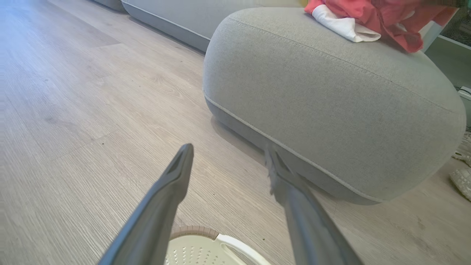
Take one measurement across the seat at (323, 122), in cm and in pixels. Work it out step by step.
Real size ≈ 32.3 cm
Opposite edges: (304, 175), (353, 43)
Apparent size = √((353 − 304)² + (175 − 43)²) = 141 px
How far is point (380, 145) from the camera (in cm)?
32.8
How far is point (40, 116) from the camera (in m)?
0.513
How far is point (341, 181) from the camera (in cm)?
40.2
